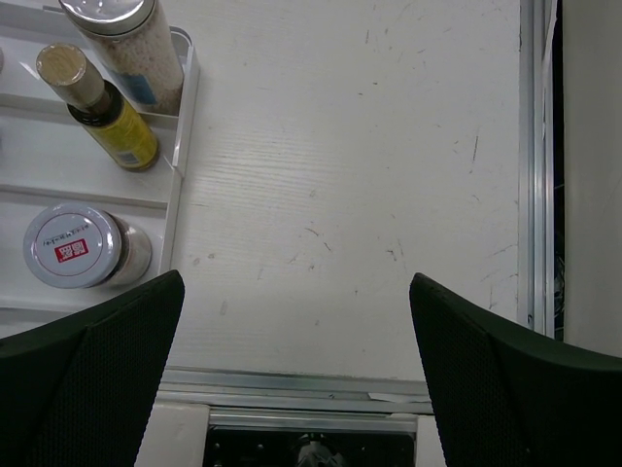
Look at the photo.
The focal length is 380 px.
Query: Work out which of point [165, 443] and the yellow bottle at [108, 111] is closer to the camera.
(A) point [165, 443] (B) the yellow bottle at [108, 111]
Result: B
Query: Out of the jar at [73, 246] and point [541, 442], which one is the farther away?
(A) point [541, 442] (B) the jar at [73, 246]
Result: B
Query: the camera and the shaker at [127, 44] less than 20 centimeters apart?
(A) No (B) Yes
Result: A
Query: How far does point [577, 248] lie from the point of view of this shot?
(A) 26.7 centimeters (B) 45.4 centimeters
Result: B
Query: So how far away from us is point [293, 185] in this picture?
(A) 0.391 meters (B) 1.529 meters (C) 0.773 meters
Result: A
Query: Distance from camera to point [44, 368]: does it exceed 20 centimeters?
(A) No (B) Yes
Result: A
